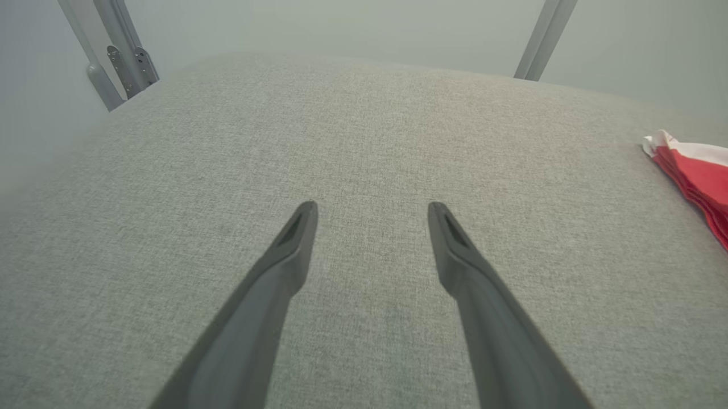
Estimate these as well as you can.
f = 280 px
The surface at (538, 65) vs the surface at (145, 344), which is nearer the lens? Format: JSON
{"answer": "surface at (145, 344)"}
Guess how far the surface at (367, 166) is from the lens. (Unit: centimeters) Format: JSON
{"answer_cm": 20.2}
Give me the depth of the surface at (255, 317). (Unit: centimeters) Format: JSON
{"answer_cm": 6.6}
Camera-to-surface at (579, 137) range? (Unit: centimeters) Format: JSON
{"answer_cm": 24.9}
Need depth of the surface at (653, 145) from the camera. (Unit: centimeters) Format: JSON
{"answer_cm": 24.5}
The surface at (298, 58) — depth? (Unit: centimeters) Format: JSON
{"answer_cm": 33.9}
